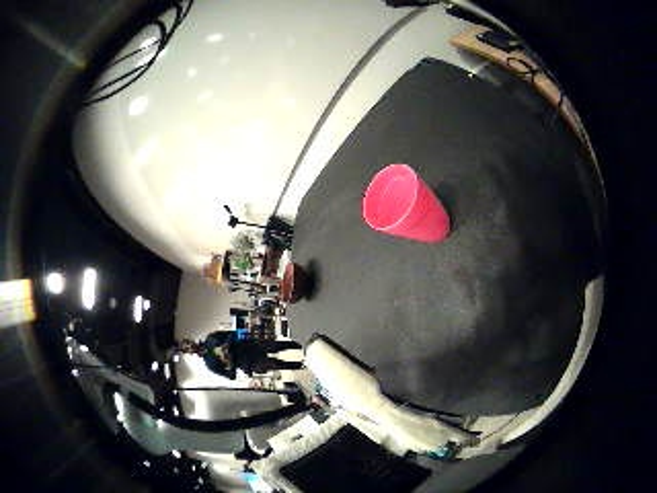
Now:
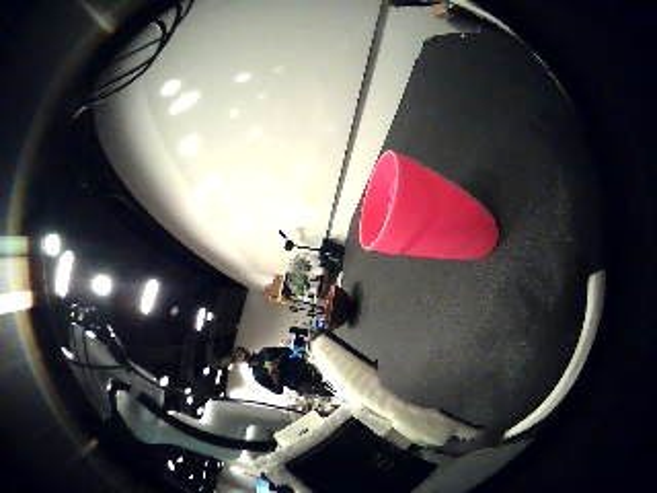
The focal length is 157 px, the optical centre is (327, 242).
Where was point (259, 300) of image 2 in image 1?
[193, 282]
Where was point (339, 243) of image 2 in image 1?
[286, 221]
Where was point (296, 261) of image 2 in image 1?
[239, 239]
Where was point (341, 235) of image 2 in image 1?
[288, 213]
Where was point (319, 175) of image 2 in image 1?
[277, 152]
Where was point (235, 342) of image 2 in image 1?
[174, 330]
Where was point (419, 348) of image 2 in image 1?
[388, 307]
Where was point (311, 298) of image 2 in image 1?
[253, 277]
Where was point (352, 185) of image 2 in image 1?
[307, 170]
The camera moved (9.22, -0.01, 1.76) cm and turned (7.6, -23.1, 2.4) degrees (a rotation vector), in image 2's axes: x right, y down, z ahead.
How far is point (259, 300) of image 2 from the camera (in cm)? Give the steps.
Same point in image 1: (193, 282)
Lens distortion: too large to triangulate
Depth: about 620.0 cm
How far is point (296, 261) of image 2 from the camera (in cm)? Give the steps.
Same point in image 1: (239, 239)
Lens distortion: too large to triangulate
Depth: about 179.6 cm
